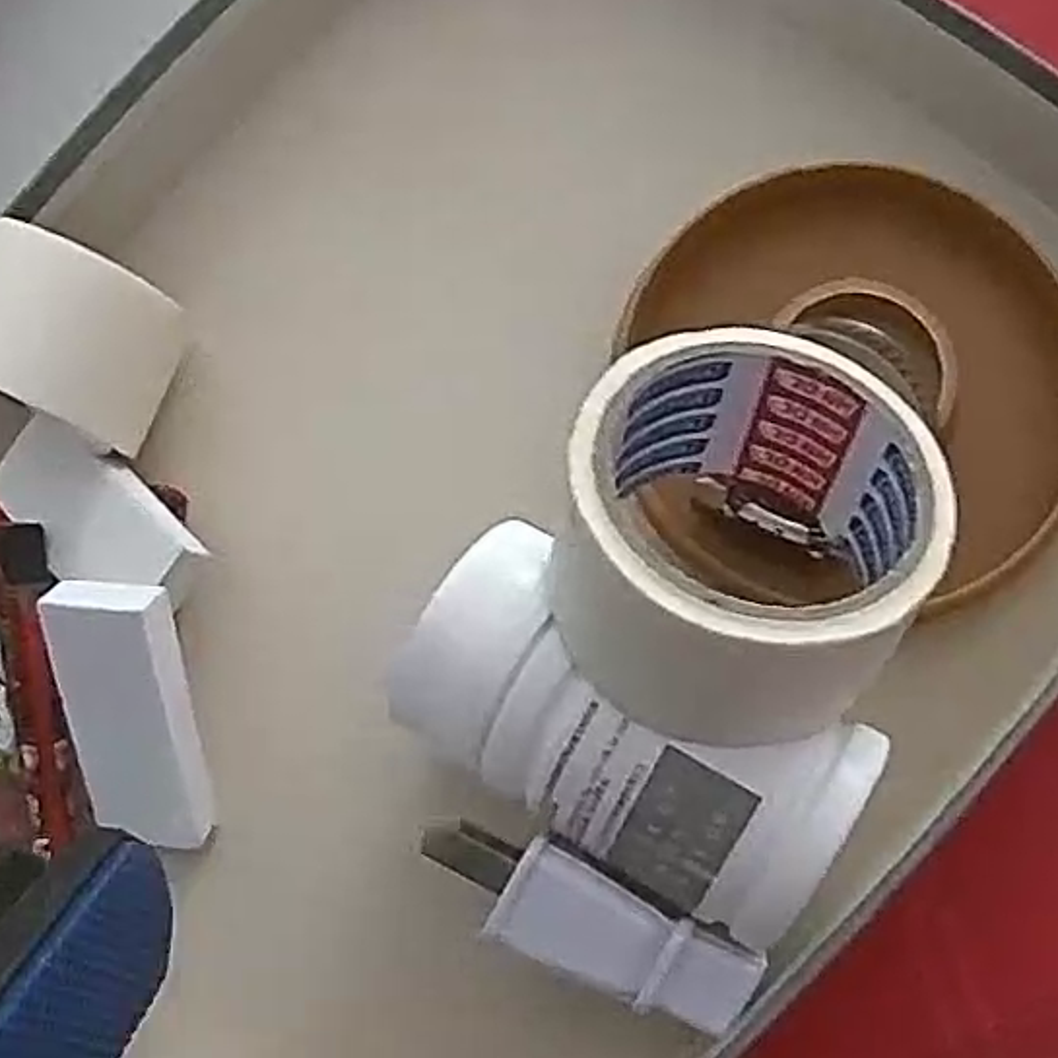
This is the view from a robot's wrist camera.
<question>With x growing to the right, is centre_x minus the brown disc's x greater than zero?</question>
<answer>no</answer>
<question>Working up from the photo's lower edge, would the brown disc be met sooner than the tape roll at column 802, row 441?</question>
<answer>no</answer>
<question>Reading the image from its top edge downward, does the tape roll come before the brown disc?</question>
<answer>no</answer>
